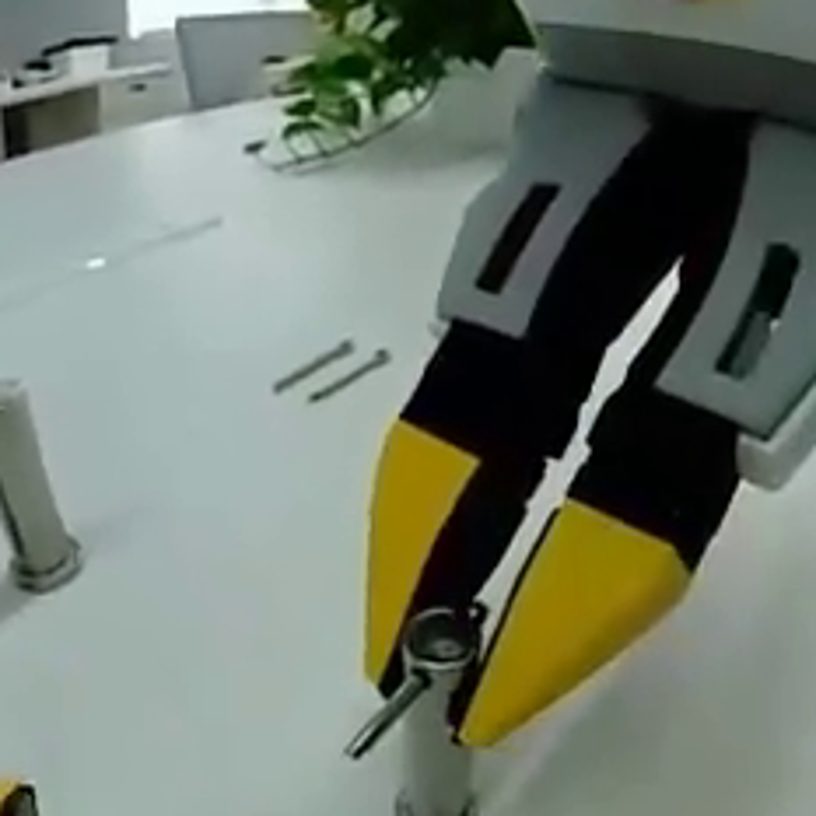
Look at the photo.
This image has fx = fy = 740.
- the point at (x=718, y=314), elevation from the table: 113 mm
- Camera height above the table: 157 mm
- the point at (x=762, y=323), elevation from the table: 113 mm
